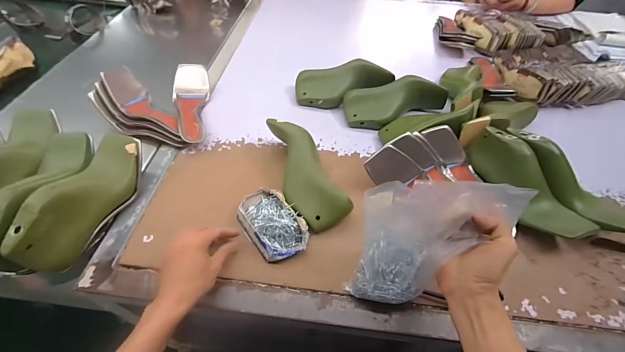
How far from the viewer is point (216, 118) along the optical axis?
669 mm

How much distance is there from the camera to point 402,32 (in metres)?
1.08

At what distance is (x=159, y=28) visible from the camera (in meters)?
1.07

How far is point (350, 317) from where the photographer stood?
406 mm

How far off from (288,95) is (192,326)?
63.9 centimetres

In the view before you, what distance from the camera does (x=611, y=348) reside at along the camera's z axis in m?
0.39

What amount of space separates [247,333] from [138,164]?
21.24 inches

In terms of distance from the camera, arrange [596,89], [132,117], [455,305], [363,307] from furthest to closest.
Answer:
[596,89] > [132,117] > [363,307] > [455,305]

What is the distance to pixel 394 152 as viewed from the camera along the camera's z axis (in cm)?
52.6

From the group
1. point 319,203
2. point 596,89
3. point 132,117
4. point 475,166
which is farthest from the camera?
point 596,89

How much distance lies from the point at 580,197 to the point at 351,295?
16.24 inches

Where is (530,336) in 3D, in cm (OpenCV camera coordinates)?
(29.0, 21.4, 39.5)

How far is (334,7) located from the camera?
1.15 m

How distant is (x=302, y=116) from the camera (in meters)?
0.68

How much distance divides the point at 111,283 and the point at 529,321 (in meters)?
0.59

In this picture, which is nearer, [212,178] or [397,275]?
[397,275]

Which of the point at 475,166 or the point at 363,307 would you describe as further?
the point at 475,166

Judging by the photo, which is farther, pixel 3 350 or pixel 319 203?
pixel 3 350

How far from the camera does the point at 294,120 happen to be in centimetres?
67.1

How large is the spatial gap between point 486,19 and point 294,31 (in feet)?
2.11

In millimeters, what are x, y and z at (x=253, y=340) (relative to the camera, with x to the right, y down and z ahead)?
(-159, 444, 800)

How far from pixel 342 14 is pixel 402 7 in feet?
0.76

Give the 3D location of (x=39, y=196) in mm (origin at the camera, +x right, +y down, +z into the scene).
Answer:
(-382, 28, 414)
